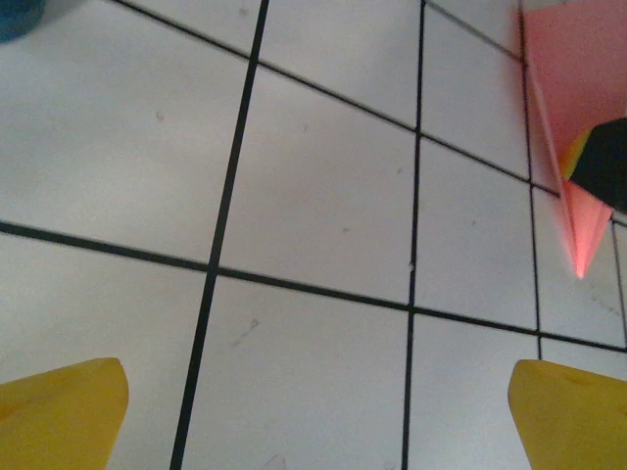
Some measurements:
The left/right gap between the gripper fingers and the dark blue mug located at 21,15 measures 9.7 cm to the left.
The dark blue mug located at 21,15 lies ahead of the gripper tips, along the gripper axis, by 7.6 cm.
The TCP, moving up or down in the tool frame to center on the dark blue mug located at 21,15, needs to go 8.1 cm up.
